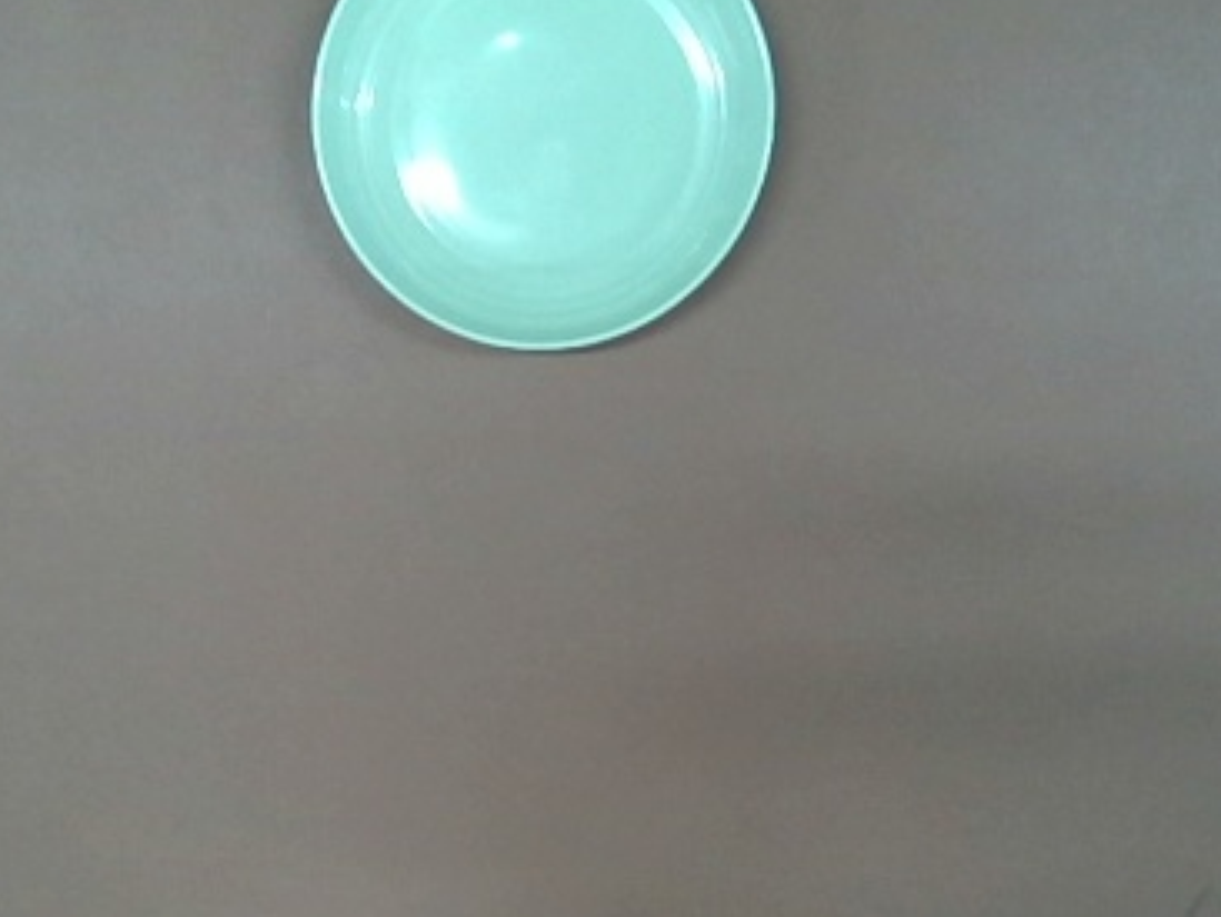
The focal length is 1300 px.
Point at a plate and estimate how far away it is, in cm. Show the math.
Pixel: (545, 61)
Endpoints: (315, 110), (772, 110)
Apparent size = 772 - 315 = 457 px
True size ≈ 19.8 cm
Depth = focal length · true size / apparent size = 1300 · 19.8 / 457 = 56.3 cm
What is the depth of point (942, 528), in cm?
60.7
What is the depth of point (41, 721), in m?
0.637
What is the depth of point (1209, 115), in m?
0.572
